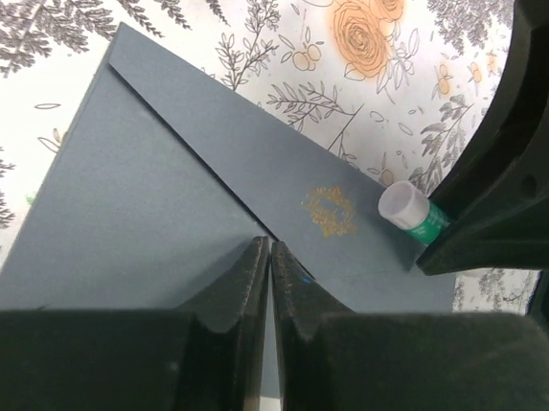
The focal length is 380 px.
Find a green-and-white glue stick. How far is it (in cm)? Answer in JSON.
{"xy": [404, 206], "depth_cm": 16.7}
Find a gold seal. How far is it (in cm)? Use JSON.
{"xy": [331, 211], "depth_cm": 17.5}
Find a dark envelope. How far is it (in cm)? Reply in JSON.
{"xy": [171, 171], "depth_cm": 13.5}
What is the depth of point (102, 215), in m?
0.121
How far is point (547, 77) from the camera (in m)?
0.125
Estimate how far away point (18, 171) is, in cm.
11.0
